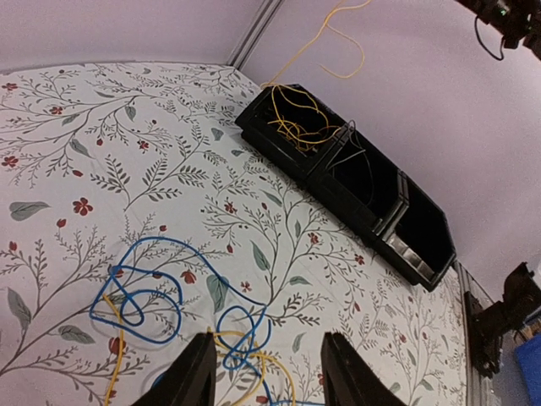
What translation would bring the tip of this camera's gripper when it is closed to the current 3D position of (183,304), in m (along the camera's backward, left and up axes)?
(-0.095, 0.060, -0.023)

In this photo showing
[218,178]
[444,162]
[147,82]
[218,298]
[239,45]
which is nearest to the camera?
[218,298]

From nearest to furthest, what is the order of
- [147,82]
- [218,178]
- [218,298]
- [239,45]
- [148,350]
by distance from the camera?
[148,350] < [218,298] < [218,178] < [147,82] < [239,45]

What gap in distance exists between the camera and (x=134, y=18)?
1.183 feet

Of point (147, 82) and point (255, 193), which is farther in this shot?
point (147, 82)

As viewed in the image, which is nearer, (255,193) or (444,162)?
(255,193)

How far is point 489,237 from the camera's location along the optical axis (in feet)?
1.759

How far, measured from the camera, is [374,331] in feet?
0.893

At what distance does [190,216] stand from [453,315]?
450mm

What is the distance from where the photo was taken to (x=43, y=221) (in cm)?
16.4

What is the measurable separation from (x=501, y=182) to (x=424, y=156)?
195 millimetres

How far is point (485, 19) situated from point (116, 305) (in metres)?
0.545

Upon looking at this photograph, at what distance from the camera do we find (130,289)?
17.4 cm

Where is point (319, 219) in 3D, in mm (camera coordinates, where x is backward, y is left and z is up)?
(-365, -66, -25)

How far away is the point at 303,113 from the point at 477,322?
499 millimetres

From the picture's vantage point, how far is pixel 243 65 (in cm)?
67.8

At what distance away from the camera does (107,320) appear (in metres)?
0.150

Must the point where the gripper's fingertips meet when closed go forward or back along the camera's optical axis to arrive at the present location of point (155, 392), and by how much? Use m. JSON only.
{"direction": "back", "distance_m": 0.037}

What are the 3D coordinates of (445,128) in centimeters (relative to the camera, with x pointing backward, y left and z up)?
(-51.7, -37.3, 15.0)

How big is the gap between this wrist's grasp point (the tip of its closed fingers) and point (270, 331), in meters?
0.128

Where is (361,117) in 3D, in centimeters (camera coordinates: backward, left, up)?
(-59.6, -20.5, 18.0)

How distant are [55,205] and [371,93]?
59.4cm

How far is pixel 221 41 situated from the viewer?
57.9cm

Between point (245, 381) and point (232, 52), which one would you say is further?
point (232, 52)

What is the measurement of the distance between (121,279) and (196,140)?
20.5 cm

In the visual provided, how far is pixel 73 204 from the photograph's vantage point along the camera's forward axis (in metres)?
0.188

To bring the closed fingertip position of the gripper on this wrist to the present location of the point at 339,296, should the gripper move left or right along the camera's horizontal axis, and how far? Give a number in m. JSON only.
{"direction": "right", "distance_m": 0.074}
